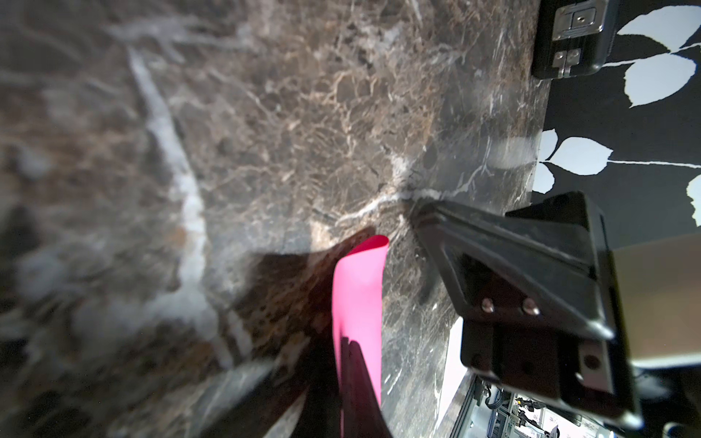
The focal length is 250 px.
Relative to the fingertips, is the black case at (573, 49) or the pink paper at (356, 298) nearer?
pink paper
